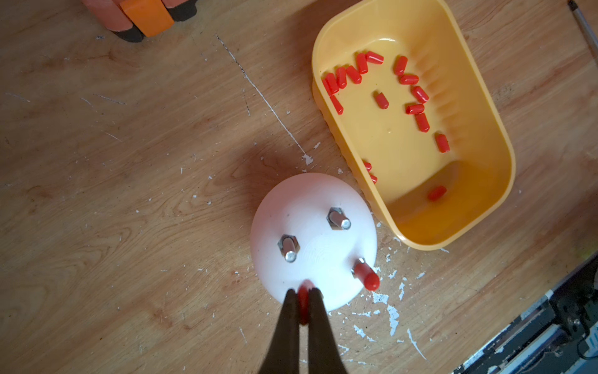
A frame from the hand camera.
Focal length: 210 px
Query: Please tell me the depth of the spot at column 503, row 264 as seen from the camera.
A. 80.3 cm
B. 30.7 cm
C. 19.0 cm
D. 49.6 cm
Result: B.
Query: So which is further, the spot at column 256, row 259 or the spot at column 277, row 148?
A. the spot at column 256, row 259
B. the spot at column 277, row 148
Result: B.
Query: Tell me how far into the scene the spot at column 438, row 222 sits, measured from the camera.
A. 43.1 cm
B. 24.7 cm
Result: B.
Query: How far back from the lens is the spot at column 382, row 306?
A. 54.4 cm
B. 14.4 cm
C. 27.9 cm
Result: C.
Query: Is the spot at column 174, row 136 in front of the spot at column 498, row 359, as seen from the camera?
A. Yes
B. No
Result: A.
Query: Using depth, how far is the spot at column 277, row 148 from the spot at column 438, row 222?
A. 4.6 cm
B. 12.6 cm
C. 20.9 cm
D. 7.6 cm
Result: C.
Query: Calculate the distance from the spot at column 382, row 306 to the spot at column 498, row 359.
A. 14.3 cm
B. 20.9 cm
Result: B.
